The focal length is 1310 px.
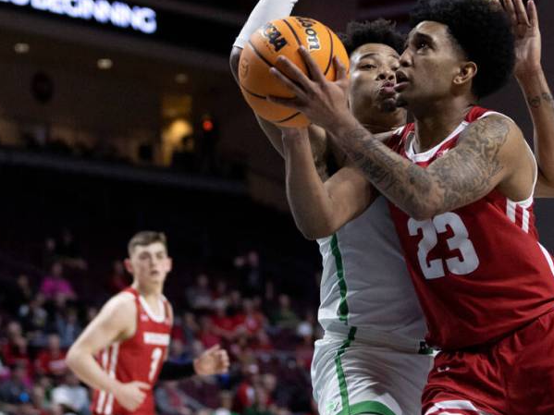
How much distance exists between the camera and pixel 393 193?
384 cm

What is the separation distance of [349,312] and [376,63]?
2.97 ft

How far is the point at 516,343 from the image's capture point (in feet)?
13.3

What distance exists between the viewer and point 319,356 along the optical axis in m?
4.75

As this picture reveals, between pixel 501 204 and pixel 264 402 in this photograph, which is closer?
pixel 501 204

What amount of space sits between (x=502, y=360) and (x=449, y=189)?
59cm

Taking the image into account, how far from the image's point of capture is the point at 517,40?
15.4 ft

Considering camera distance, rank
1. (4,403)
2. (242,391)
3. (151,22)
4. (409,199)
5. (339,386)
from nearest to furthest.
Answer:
(409,199) < (339,386) < (4,403) < (242,391) < (151,22)

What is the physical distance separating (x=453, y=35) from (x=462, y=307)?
0.88 metres

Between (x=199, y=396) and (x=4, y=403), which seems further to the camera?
(x=199, y=396)

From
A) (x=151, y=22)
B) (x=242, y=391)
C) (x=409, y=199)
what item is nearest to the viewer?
(x=409, y=199)

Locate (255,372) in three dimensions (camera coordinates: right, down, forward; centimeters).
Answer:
(-28, 218, 1730)

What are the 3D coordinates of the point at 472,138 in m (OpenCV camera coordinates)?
(0.60, -0.21, 4.02)

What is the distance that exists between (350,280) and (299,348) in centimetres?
1532

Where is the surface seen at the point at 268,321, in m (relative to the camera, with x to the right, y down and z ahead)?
(-0.14, 1.87, 21.62)

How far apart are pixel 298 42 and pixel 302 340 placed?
16.8m

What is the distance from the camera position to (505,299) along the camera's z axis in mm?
4072

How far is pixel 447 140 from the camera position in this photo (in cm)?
420

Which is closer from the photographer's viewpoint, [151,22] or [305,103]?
[305,103]

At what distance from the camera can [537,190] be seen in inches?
183

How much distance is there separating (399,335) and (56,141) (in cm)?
2319

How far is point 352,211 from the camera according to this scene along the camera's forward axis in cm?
423

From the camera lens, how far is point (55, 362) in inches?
588
